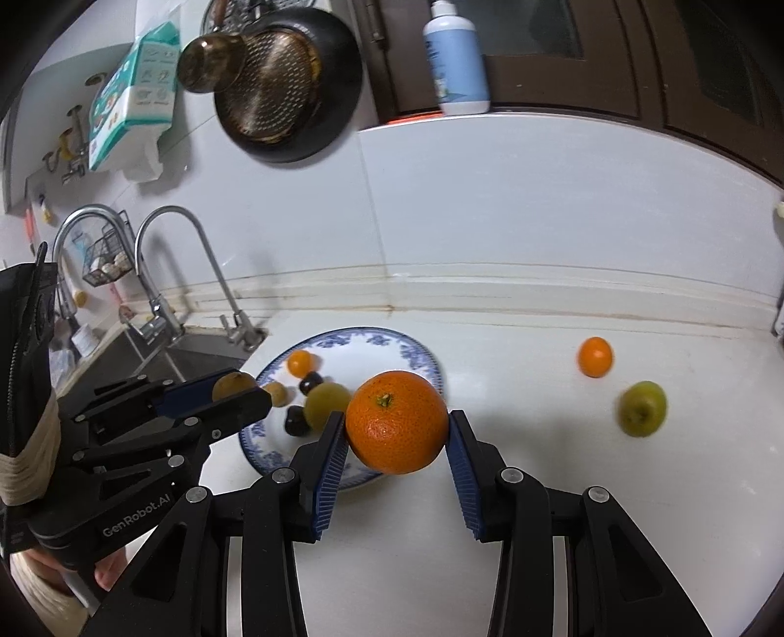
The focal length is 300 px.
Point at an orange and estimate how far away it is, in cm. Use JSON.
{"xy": [396, 416], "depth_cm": 9.9}
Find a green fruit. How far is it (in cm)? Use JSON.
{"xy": [643, 403], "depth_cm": 18.2}
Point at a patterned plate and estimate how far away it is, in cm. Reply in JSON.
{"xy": [352, 355], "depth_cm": 35.5}
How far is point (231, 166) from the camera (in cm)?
35.9
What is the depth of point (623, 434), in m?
0.206
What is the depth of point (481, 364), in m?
0.315
